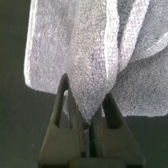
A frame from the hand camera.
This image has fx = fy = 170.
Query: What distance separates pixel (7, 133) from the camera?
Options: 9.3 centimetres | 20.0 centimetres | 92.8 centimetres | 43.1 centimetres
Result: 20.0 centimetres
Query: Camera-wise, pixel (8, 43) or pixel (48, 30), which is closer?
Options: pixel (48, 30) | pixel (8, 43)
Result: pixel (48, 30)
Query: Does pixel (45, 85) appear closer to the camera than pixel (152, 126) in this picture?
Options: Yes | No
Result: Yes
